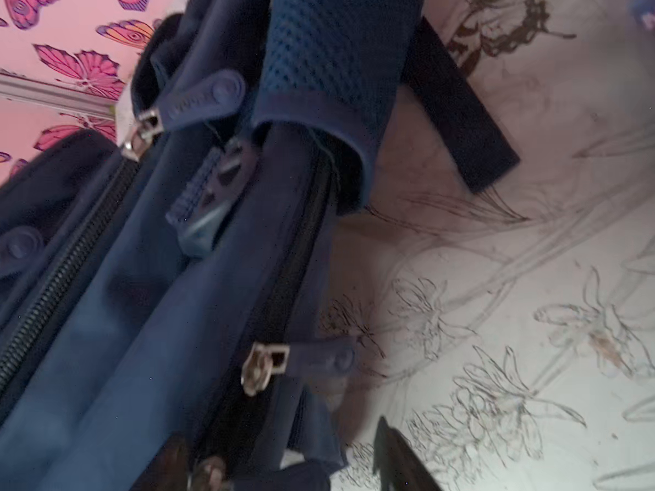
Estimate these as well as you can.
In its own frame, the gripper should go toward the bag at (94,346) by 0.06 metres left and 0.00 metres up.
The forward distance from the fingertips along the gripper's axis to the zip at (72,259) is 0.06 metres.
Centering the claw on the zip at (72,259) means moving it 0.07 metres left and 0.02 metres up.
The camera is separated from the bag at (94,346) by 0.13 metres.
